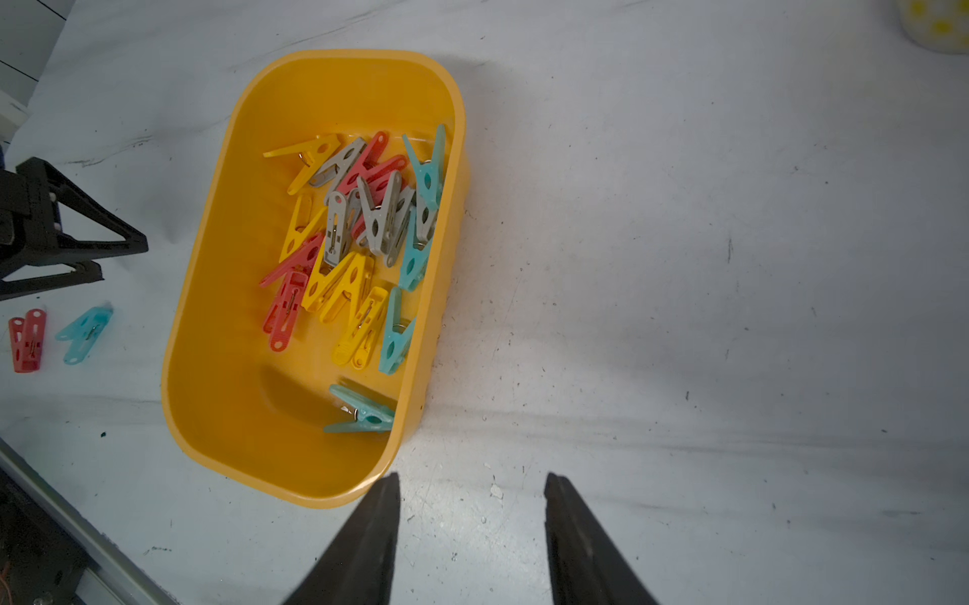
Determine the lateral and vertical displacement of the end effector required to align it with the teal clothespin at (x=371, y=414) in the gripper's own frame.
The in-plane displacement from the gripper axis to the teal clothespin at (x=371, y=414) amounts to 7.1 centimeters to the left and 7.8 centimeters down.
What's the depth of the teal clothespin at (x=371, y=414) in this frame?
Somewhere near 22.9 centimeters.
